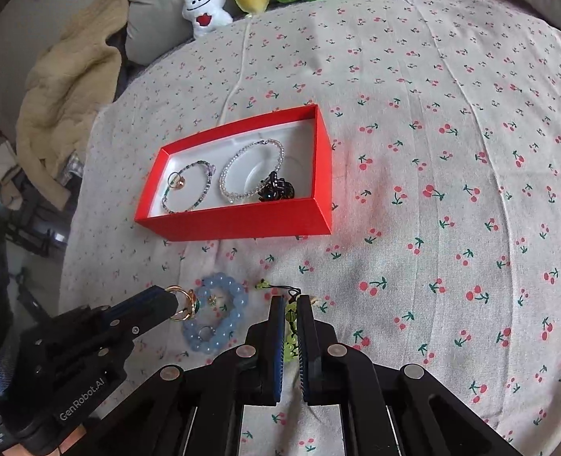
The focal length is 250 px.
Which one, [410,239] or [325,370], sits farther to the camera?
[410,239]

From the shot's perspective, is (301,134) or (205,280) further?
(205,280)

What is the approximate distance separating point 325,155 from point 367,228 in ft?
0.22

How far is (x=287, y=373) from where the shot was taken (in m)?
0.16

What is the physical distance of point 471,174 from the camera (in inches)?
6.19

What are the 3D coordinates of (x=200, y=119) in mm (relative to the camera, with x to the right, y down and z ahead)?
(-116, -157, 319)

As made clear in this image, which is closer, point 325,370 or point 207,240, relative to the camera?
point 325,370

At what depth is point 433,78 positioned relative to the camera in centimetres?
20.7

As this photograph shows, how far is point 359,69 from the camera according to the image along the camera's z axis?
0.25 meters

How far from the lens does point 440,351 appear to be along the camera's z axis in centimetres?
12.4

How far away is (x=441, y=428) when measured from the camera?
4.1cm

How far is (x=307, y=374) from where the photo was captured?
6.9 centimetres

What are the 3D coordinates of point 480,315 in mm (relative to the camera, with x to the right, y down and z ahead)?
(136, 58, 120)

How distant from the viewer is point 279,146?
19.2 centimetres

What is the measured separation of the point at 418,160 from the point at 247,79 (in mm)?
273

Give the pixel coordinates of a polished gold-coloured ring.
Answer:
(182, 305)

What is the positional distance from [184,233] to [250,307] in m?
0.10

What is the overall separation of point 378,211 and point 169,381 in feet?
0.57
